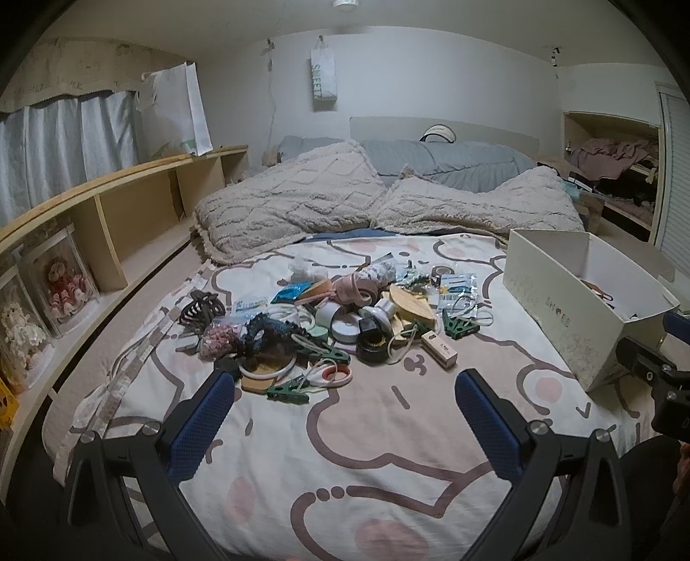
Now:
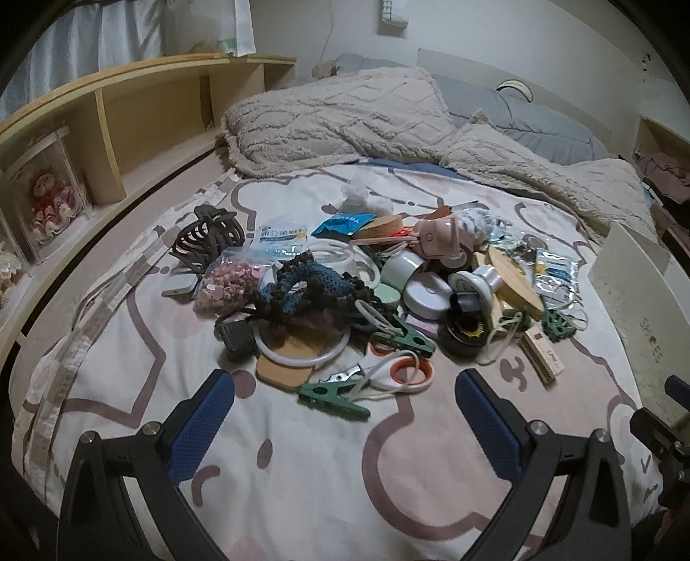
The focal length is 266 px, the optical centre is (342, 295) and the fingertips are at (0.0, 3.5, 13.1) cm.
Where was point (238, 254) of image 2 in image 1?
[223, 320]
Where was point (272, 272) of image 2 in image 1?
[245, 328]
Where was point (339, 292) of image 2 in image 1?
[283, 332]
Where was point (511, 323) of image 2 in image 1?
[409, 333]
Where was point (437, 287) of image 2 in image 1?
[354, 321]
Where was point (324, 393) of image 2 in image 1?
[281, 390]
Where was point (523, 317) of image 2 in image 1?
[419, 327]
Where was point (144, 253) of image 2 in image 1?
[158, 325]
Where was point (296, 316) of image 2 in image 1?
[262, 351]
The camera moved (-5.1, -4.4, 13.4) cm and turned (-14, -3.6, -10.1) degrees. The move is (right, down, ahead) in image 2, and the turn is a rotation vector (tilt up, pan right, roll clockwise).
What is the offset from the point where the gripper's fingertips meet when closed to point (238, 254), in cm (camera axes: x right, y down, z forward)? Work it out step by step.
Match in image 1: (223, 320)
Lens distortion: too large to triangulate
Depth by eye ≈ 23.4 cm
Right of the camera ≈ -9.8 cm
Down from the camera ≈ -3.9 cm
Offset = (right, down, depth) - fingertips = (-9.8, -3.9, 23.4) - (0.0, 3.5, 13.1) = (-9.8, -7.4, 10.3) cm
If I closed now, would that point be between the fingertips? no
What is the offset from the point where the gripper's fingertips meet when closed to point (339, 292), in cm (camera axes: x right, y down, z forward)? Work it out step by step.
Match in image 1: (283, 332)
Lens distortion: too large to triangulate
Depth by eye ≈ 19.7 cm
Right of the camera = (x - centre x) · depth / focal length = (339 - 342) · 19.7 / 266 = -0.2 cm
Down from the camera = (y - centre y) · depth / focal length = (292 - 295) · 19.7 / 266 = -0.2 cm
Offset = (right, down, depth) - fingertips = (-0.2, -0.2, 19.7) - (0.0, 3.5, 13.1) = (-0.2, -3.7, 6.6) cm
If I closed now, would that point be between the fingertips? no
